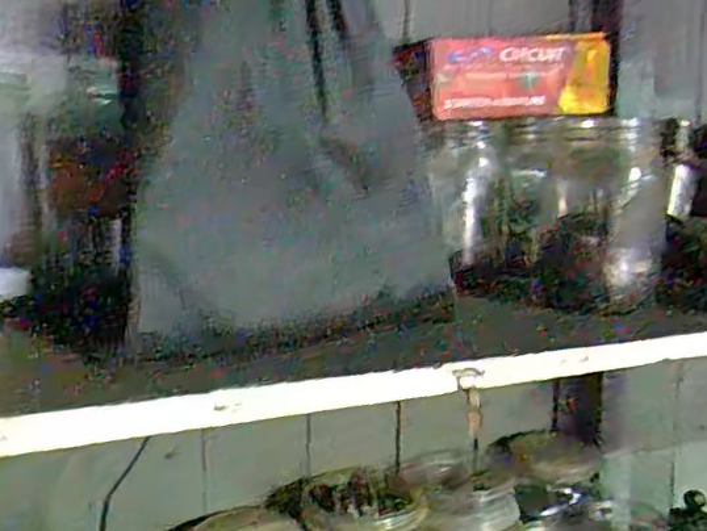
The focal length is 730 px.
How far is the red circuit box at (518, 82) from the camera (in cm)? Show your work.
Edge pixels: (429, 76), (610, 70)
Actual span ≈ 14.6 cm
Apparent span = √((610 - 429)² + (76 - 70)²) = 181 px
Depth = focal length × actual span / apparent span = 730 × 14.6 / 181 = 58.9 cm
